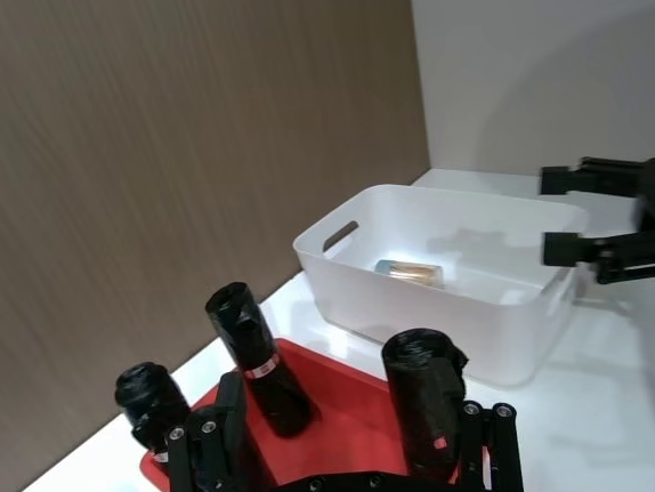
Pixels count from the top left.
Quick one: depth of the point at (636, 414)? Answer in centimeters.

It's roughly 39.7 centimeters from the lens.

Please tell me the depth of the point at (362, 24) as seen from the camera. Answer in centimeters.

That's 73.1 centimeters.

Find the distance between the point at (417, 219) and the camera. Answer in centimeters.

It's 65.4 centimeters away.

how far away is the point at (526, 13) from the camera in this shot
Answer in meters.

I'd estimate 0.711 meters.

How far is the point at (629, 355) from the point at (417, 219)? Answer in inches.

Just about 11.9 inches.

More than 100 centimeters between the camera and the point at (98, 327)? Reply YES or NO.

NO

